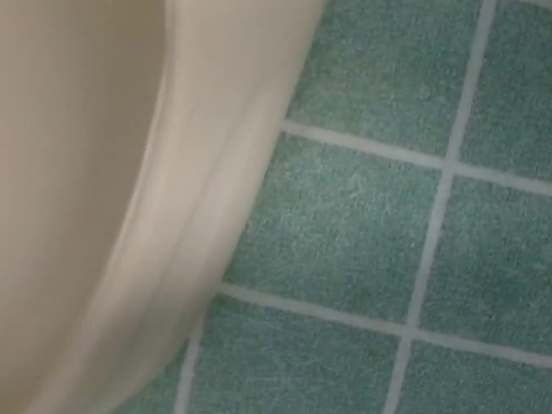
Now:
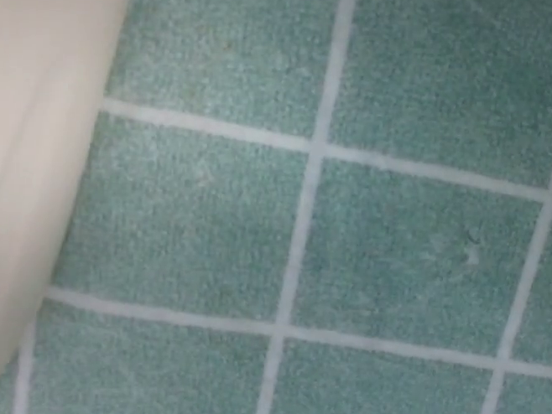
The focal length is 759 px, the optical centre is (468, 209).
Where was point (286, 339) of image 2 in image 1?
[413, 341]
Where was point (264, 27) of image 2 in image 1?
[412, 63]
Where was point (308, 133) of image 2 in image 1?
[442, 153]
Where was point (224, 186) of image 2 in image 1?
[370, 197]
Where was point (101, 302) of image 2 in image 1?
[261, 297]
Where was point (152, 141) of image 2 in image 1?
[318, 156]
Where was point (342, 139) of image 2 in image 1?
[470, 158]
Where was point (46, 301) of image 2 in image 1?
[218, 295]
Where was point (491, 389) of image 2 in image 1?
out of view
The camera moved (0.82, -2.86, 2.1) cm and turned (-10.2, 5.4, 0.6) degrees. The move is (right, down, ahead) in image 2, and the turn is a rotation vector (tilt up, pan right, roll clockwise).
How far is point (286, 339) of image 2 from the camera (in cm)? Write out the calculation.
In image 1: (413, 341)
Lens distortion: small
Corrected for the turn = (413, 341) rotated by (10.2, -5.4, -0.6) degrees = (342, 206)
Disparity in y = 206 − 339 = -133 px
Pixels from centre = 206 − 209 = -3 px
Depth = (focal length × move down − pixels from centre × move ahead) ÷ disparity = (759 × (-2.86) − (-3) × 2.1) ÷ (-133) = (-2170.74 − (-6.3)) ÷ (-133) = -2164.44 ÷ (-133) = 16.3 cm
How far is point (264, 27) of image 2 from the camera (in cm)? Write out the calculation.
In image 1: (412, 63)
Lens distortion: small
Corrected for the turn = (412, 63) rotated by (10.2, -5.4, -0.6) degrees = (332, -85)
Disparity in y = -85 − 27 = -112 px
Pixels from centre = -85 − 209 = -294 px
Depth = (focal length × move down − pixels from centre × move ahead) ÷ disparity = (759 × (-2.86) − (-294) × 2.1) ÷ (-112) = (-2170.74 − (-617.4)) ÷ (-112) = -1553.34 ÷ (-112) = 13.9 cm
